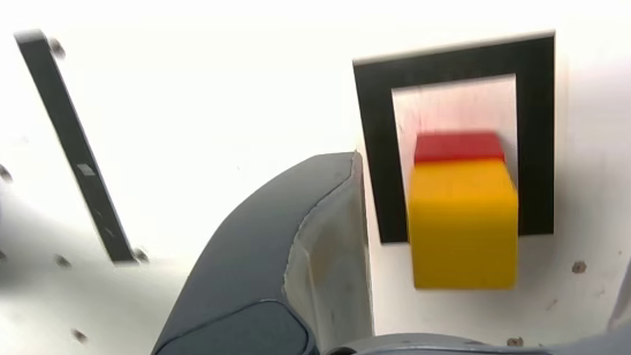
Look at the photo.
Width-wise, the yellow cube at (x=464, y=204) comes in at 1.6 inches.
